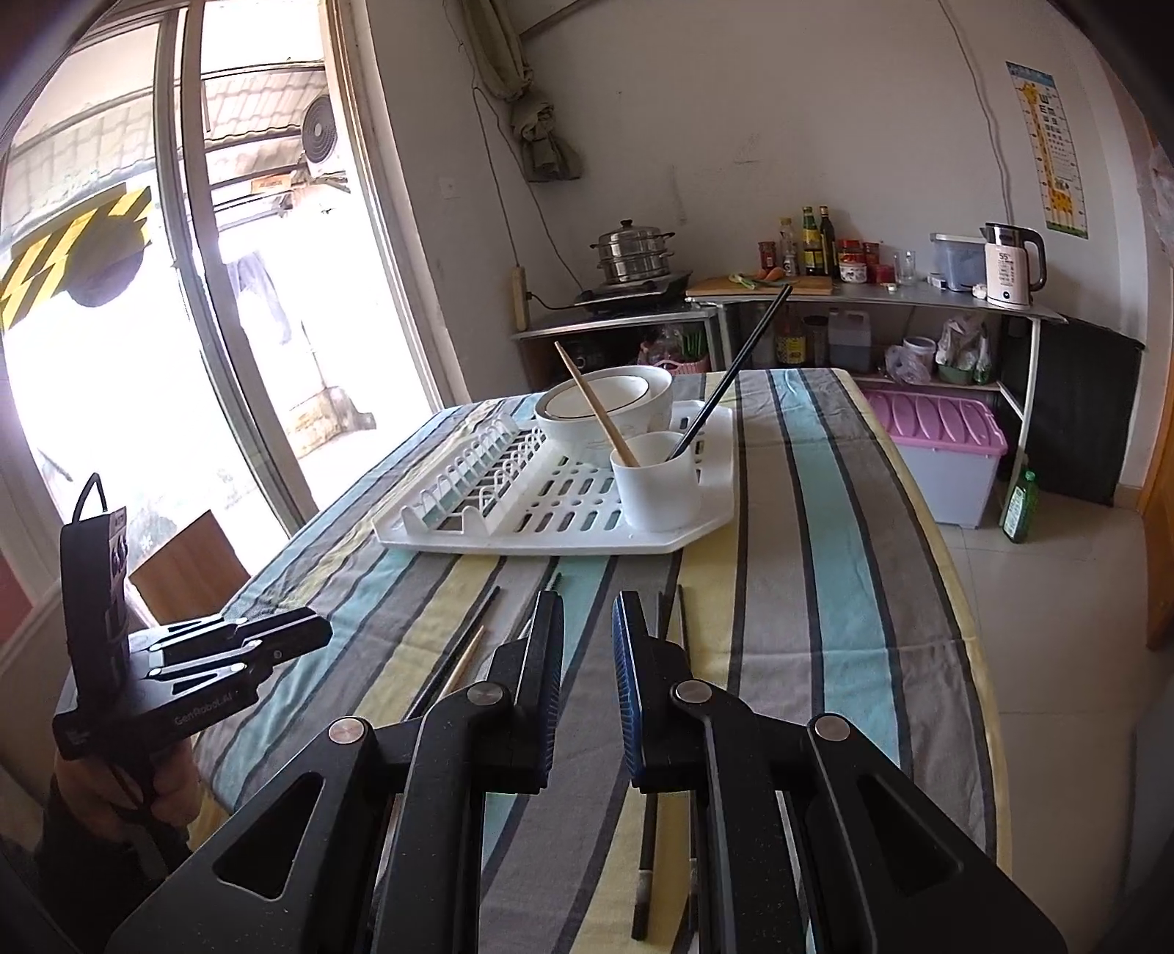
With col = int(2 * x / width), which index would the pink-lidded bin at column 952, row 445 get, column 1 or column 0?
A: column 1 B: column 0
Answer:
A
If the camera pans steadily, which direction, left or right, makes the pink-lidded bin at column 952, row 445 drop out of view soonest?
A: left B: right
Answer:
A
